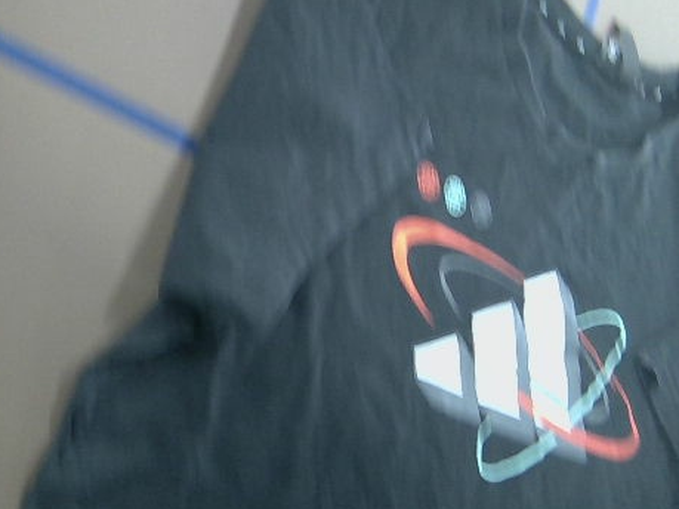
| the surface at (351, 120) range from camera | 40 centimeters |
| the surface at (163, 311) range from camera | 34 centimeters |
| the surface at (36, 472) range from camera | 30 centimeters |
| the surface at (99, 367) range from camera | 32 centimeters |
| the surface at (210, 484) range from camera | 34 centimeters |
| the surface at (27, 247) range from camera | 31 centimeters |
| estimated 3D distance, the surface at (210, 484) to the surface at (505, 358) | 21 centimeters |
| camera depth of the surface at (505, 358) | 45 centimeters |
